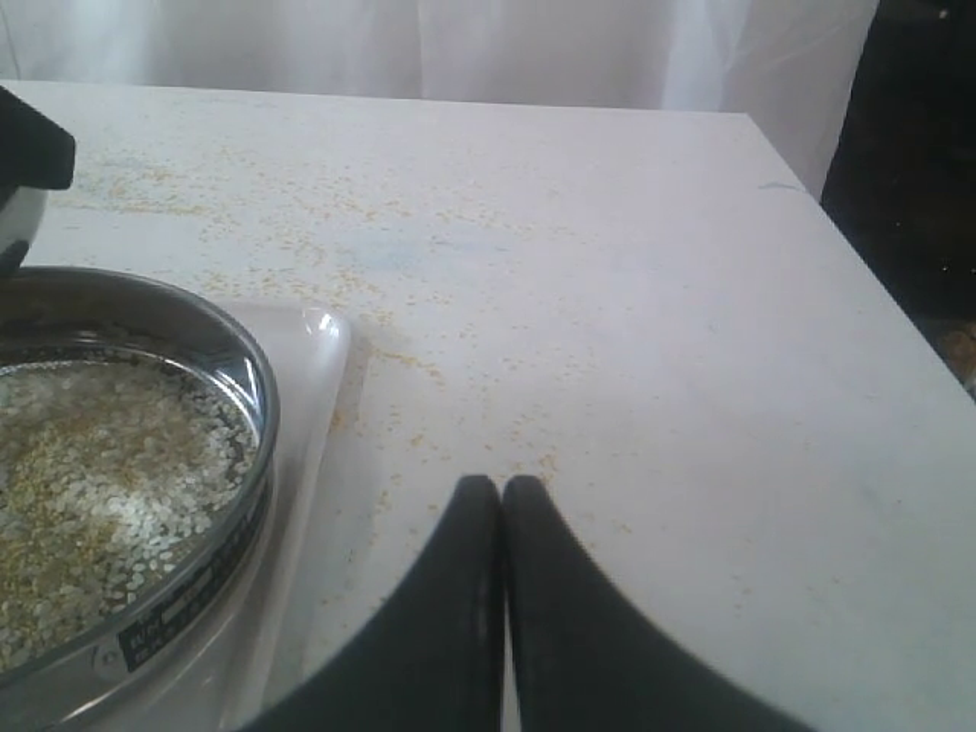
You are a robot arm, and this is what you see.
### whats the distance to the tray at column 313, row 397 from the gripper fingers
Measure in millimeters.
254

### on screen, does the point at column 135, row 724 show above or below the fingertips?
below

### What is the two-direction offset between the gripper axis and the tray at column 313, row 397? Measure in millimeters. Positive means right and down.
[-82, 80]

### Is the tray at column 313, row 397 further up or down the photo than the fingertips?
up

